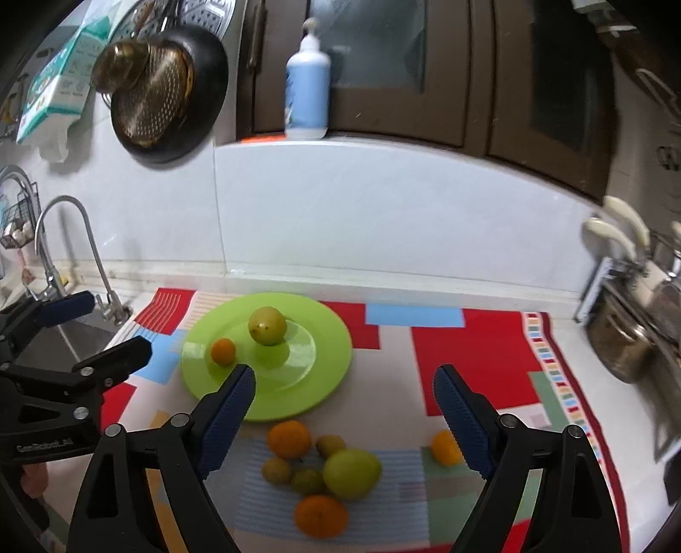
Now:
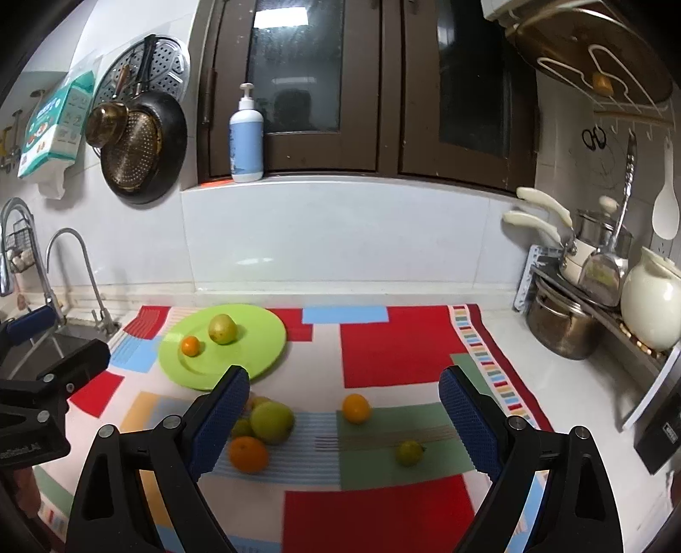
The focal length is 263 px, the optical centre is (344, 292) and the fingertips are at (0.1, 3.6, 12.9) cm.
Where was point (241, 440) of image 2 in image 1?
[315, 504]
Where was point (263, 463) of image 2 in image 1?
[341, 525]
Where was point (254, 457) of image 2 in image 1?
[331, 523]
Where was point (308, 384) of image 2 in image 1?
[383, 410]
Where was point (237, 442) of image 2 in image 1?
[310, 505]
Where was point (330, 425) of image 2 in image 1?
[415, 467]
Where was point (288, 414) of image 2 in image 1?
[372, 465]
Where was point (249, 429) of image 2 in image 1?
[321, 484]
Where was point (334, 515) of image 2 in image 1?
out of view
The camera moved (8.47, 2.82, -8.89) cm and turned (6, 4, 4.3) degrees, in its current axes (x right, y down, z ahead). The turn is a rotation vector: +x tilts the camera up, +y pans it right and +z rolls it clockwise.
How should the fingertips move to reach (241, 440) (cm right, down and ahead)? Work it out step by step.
Match in image 1: (315, 504)
Lens distortion: too large to triangulate
Depth ≈ 21.9 cm
Right of the camera ≈ -10.4 cm
Down from the camera ≈ 15.0 cm
From the fingertips = (right, down, depth) − fingertips = (-10.4, 15.0, 21.9) − (0.1, 3.6, 12.9) = (-10.5, 11.4, 9.0) cm
Between the fingers? no
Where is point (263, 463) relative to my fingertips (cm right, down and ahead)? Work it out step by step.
Match in image 1: (341, 525)
Lens distortion: too large to triangulate
Depth ≈ 21.2 cm
Right of the camera ≈ -8.1 cm
Down from the camera ≈ 17.0 cm
From the fingertips = (right, down, depth) − fingertips = (-8.1, 17.0, 21.2) − (0.1, 3.6, 12.9) = (-8.2, 13.4, 8.3) cm
Between the fingers? no
